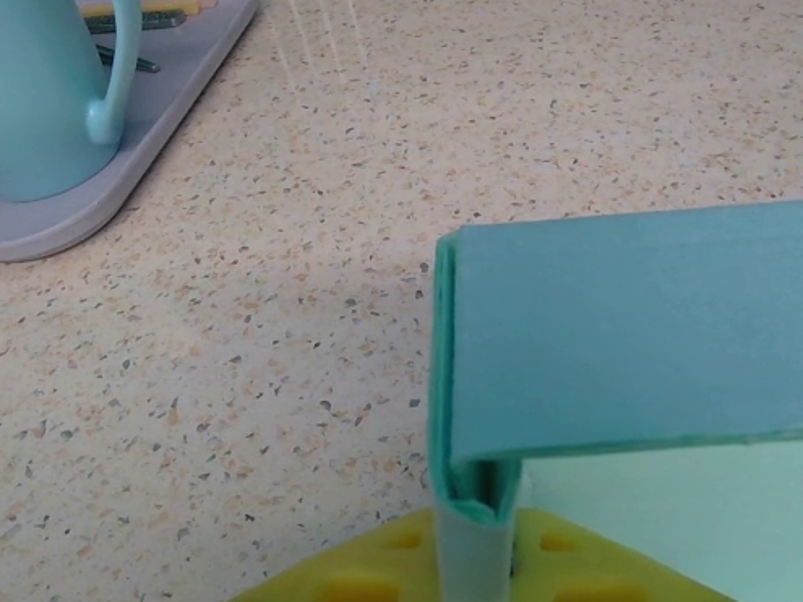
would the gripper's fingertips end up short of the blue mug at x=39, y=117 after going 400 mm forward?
No.
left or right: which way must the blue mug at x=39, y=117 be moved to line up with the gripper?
Right.
